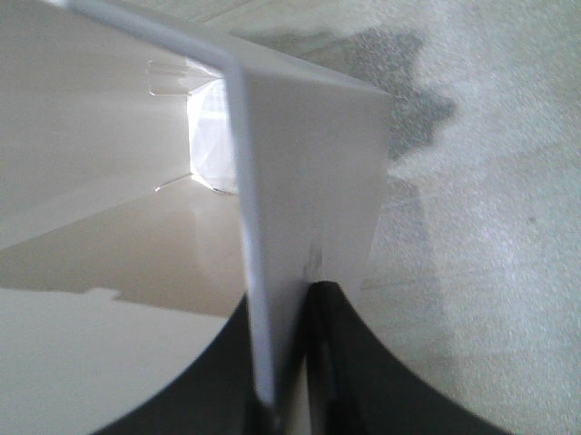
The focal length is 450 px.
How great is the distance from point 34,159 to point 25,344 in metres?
0.160

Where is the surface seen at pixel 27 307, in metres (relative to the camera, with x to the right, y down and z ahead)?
(-0.182, 0.072, 0.309)

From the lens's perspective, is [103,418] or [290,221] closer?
[290,221]

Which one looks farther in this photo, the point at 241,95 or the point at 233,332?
the point at 241,95

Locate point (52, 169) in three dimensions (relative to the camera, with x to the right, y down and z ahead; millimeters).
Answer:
(-196, -27, 367)

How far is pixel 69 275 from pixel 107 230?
0.145ft

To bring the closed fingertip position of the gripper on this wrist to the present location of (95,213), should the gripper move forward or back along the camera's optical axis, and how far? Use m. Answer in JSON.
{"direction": "forward", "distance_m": 0.241}

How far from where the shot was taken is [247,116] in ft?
0.311

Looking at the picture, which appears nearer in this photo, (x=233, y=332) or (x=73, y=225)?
(x=233, y=332)

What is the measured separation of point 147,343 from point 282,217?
21.7cm

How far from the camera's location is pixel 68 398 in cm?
22.3

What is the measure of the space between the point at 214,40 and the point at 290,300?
2.29 inches

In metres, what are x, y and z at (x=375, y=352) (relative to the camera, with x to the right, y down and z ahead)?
(0.012, 0.022, 0.066)

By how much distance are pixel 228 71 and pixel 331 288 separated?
5.5 cm

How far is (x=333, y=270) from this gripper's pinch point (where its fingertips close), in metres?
0.026

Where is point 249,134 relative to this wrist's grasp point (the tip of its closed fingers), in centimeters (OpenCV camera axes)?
(-1.0, -4.5, -2.5)

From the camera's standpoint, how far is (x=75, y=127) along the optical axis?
0.367 m

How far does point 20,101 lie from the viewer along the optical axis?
0.369m

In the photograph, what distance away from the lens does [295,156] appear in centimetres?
9.6

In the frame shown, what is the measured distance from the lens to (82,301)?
31.3 cm

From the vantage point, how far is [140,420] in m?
0.061

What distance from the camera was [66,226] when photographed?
0.404 m

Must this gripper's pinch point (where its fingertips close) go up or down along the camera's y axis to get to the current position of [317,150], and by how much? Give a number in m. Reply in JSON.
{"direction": "up", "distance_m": 0.041}

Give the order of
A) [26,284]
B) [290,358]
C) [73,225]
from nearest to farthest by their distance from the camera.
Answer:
[290,358], [26,284], [73,225]

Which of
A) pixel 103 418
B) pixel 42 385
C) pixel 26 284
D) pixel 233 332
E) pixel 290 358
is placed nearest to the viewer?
pixel 233 332

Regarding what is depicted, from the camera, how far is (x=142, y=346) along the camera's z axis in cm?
26.4

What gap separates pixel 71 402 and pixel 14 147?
0.776 feet
